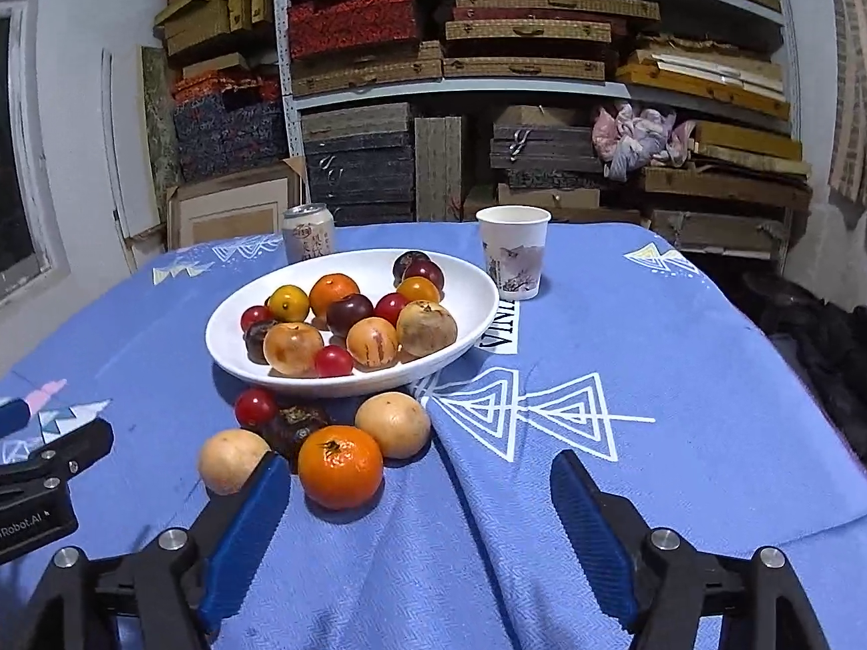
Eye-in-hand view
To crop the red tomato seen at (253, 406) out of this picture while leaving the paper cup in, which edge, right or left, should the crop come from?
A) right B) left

B)

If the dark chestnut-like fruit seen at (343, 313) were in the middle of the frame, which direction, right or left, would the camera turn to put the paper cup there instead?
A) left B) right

B)

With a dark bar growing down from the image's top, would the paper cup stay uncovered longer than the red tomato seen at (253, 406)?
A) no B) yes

A)

